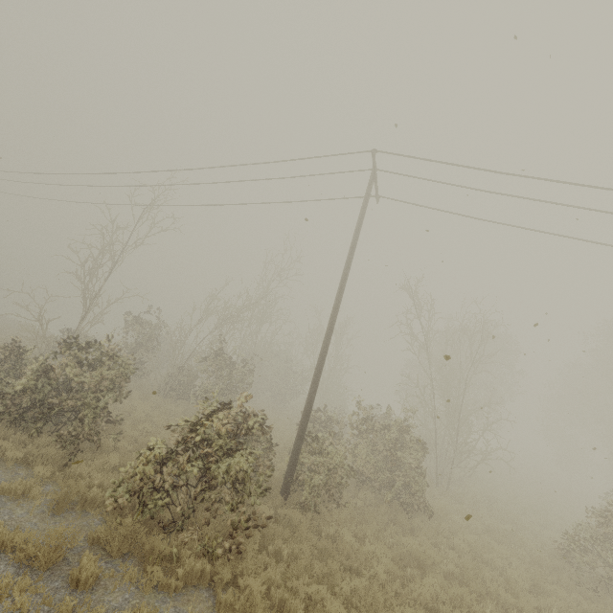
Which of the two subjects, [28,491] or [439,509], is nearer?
[28,491]

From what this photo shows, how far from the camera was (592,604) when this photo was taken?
812 cm

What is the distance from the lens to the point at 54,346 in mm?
18594

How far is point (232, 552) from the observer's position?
19.9 ft

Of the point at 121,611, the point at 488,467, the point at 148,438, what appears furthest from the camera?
the point at 488,467

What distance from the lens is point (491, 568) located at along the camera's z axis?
9.52 metres

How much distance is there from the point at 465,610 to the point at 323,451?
4.96 m

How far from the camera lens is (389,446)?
40.9 ft

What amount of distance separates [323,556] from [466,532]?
667 centimetres

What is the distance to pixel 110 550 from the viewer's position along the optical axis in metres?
5.59

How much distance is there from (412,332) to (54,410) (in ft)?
52.1

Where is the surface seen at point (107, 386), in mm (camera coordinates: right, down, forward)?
(-6429, 2587, 9914)

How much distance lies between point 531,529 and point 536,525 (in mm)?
828

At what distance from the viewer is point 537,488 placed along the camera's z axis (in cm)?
2319

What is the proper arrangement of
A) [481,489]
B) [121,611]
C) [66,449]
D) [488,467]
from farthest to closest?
1. [488,467]
2. [481,489]
3. [66,449]
4. [121,611]

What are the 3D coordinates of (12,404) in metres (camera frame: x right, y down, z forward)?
(-8.52, 2.85, 8.89)

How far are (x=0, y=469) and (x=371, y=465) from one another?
431 inches

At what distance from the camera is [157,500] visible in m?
6.38

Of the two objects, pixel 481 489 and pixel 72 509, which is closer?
pixel 72 509

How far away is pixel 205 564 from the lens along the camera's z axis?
19.0 feet

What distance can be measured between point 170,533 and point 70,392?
5.87m

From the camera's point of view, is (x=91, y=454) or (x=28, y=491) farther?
(x=91, y=454)
